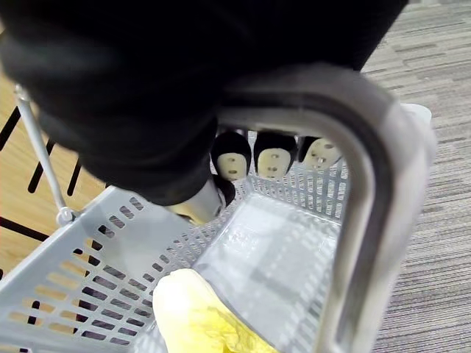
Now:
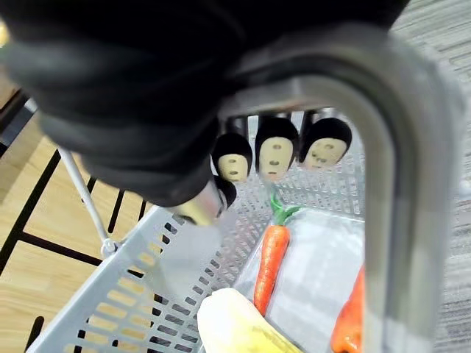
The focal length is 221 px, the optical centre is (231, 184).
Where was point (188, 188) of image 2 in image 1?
on the gripper
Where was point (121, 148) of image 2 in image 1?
on the gripper
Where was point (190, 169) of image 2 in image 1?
on the gripper
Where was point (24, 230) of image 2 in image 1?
out of view
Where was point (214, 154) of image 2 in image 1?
on the gripper
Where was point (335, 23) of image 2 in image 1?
on the gripper
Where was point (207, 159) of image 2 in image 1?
on the gripper
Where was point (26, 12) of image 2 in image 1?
on the gripper
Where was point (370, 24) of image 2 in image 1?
on the gripper
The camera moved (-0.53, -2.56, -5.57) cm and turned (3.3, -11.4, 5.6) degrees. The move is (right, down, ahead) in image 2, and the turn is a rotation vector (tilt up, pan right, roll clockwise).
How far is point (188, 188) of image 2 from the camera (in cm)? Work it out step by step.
Match in image 1: it moves with the camera, so can't triangulate
Depth ≈ 7.8 cm
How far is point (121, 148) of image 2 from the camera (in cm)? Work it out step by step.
Match in image 1: it moves with the camera, so can't triangulate
Depth ≈ 5.7 cm
